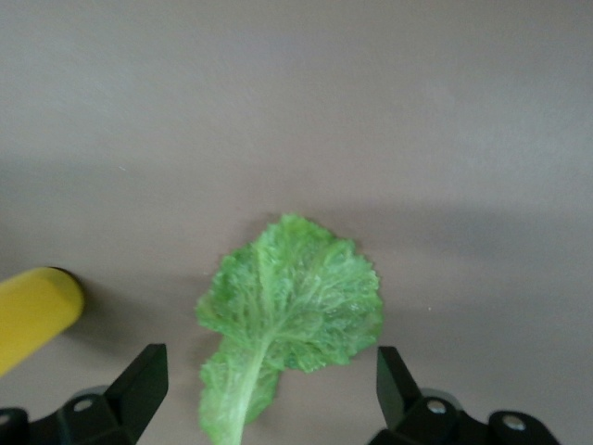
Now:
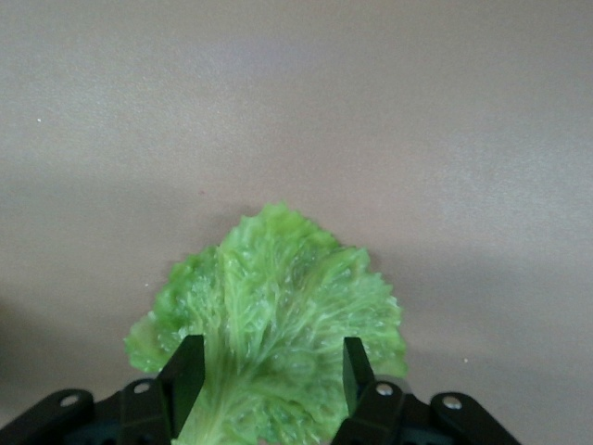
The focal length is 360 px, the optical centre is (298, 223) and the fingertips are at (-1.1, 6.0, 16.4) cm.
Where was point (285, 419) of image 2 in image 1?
[302, 353]
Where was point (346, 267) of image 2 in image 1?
[339, 252]
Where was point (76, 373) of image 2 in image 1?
[161, 331]
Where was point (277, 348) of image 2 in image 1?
[296, 309]
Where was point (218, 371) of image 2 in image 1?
[257, 326]
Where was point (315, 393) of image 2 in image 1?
[322, 336]
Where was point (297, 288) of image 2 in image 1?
[307, 269]
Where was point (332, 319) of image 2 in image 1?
[332, 288]
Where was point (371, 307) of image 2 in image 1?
[358, 278]
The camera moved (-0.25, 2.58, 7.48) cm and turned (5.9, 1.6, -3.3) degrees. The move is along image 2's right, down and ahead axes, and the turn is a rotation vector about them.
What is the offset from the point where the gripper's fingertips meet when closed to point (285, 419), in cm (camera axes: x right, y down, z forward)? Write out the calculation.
Match in image 1: (302, 353)
Lens distortion: small, but there's too little parallax to triangulate reliably
Depth ≈ 16.2 cm
Right of the camera = (x − centre x) × depth ÷ focal length = (285 − 298) × 16.2 ÷ 360 = -0.6 cm
Down from the camera = (y − centre y) × depth ÷ focal length = (419 − 223) × 16.2 ÷ 360 = 8.8 cm
Offset = (right, down, depth) − fingertips = (-0.6, 8.8, 16.2) − (-1.1, 6.0, 16.4) = (0.5, 2.8, -0.2) cm
Between the fingers? no
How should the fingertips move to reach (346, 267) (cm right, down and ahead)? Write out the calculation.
Match in image 1: (339, 252)
Lens distortion: small
Without the rotation = (339, 252) rotated by (-5.9, -1.6, 3.3) degrees = (327, 292)
Parallax in y = 292 − 267 = 25 px
Pixels from centre = 292 − 223 = 69 px
Depth = (focal length × move down − pixels from centre × move ahead) ÷ parallax = (360 × 2.58 − 69 × 7.48) ÷ 25 = (928.8 − 516.12) ÷ 25 = 412.68 ÷ 25 = 16.5 cm
Right of the camera = (x − centre x) × depth ÷ focal length = (346 − 298) × 16.5 ÷ 360 = 2.2 cm
Down from the camera = (y − centre y) × depth ÷ focal length = (267 − 223) × 16.5 ÷ 360 = 2.0 cm
Offset = (right, down, depth) − fingertips = (2.2, 2.0, 16.5) − (-1.1, 6.0, 16.4) = (3.3, -4.0, 0.1) cm
Between the fingers? no
